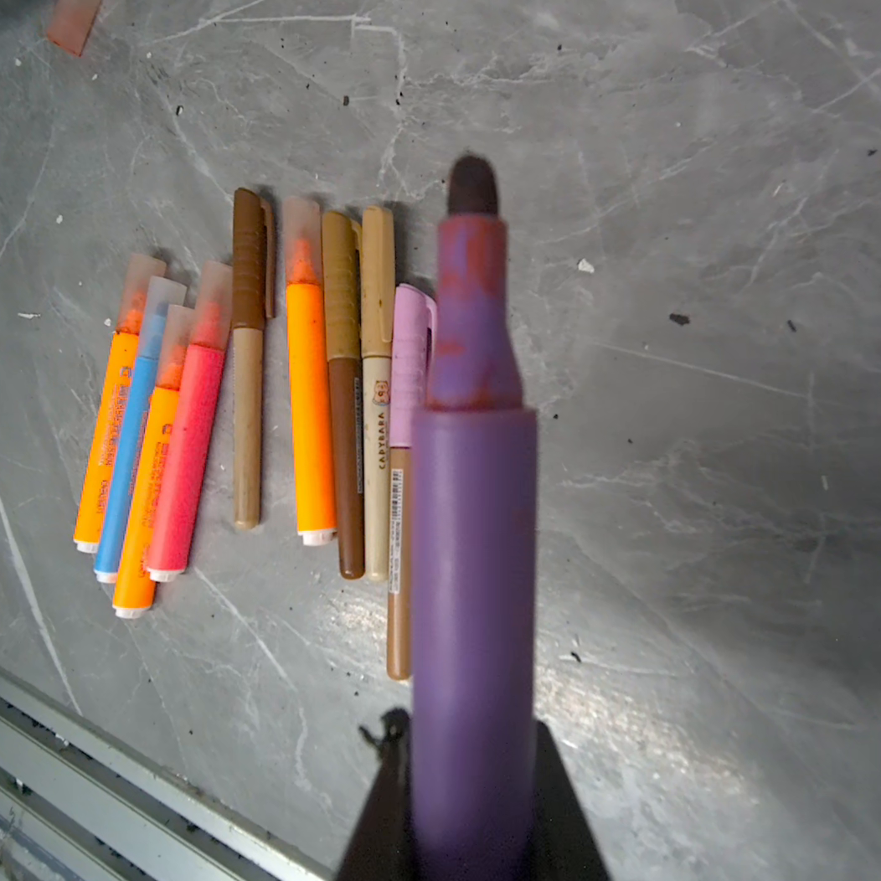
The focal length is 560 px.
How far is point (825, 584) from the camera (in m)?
0.168
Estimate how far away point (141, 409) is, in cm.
25.8
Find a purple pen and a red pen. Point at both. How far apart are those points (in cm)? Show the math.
Purple pen: at (471, 424), depth ≈ 6.1 cm
Red pen: at (208, 340), depth ≈ 24.9 cm
Offset in the image plane ≈ 11.7 cm
Depth offset = 24.9 − 6.1 = 18.8 cm
Total distance = √(offset in the image plane² + depth offset²) = √(11.7² + 18.8²) = 22.1 cm
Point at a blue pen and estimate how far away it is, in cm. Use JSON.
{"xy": [164, 295], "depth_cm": 26.0}
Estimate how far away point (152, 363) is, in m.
0.257
